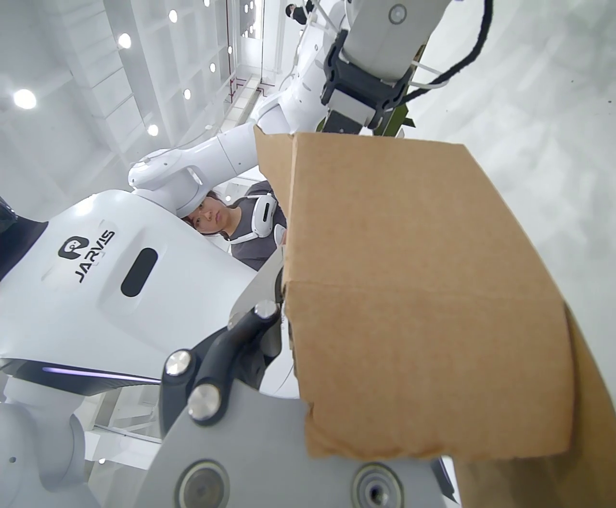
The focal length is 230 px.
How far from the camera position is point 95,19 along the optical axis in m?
3.163

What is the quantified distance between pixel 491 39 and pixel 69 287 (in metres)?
0.583

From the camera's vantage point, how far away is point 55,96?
3161 millimetres

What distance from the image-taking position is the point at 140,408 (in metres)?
4.161

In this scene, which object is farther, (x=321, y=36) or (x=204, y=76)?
(x=204, y=76)

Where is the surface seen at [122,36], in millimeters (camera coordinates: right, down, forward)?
(-3039, -3561, 3580)

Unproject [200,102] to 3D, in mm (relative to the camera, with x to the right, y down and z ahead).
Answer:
(-2520, -3571, 5694)

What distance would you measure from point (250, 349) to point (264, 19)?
779.5 centimetres

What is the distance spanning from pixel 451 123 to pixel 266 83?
24.354 ft

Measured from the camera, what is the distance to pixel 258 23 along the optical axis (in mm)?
5472

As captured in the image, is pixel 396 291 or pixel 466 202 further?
pixel 466 202

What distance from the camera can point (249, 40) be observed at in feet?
18.782

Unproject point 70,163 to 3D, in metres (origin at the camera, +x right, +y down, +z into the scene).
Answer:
(-3.861, -1.337, 3.616)

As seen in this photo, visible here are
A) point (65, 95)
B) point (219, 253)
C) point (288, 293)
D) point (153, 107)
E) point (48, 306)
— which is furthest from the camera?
point (153, 107)

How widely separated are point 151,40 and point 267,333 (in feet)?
19.746

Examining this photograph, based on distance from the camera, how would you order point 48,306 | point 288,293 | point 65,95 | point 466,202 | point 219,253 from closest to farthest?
point 288,293, point 466,202, point 48,306, point 219,253, point 65,95

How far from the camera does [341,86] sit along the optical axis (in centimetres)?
12.8

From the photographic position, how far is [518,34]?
0.207 m

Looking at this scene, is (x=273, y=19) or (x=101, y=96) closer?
(x=101, y=96)

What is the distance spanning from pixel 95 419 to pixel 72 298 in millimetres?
5134

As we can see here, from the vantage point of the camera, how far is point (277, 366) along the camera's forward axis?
0.373 meters

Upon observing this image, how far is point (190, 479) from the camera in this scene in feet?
0.147

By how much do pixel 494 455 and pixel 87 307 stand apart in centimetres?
35.1
